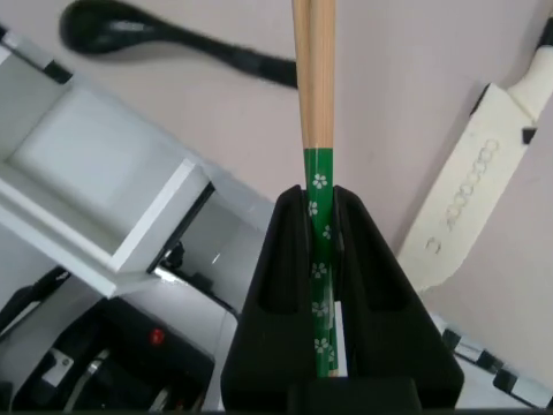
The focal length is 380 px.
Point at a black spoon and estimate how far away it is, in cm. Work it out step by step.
Pixel: (105, 27)
Edges: (60, 21), (259, 53)
Span in pixels = √((259 - 60)² + (53 - 21)²) = 202 px
True span ≈ 12.5 cm
Depth = focal length × true span / span in pixels = 380 × 12.5 / 202 = 23.5 cm
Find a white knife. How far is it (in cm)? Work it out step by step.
Pixel: (467, 190)
Edges: (468, 123), (523, 154)
Span in pixels = √((523 - 468)² + (154 - 123)²) = 63 px
True span ≈ 4.0 cm
Depth = focal length × true span / span in pixels = 380 × 4.0 / 63 = 24.1 cm
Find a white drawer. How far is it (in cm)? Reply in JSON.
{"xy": [82, 178], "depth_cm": 63.6}
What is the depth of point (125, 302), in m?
0.753
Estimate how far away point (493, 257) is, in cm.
23.9
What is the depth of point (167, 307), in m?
0.763
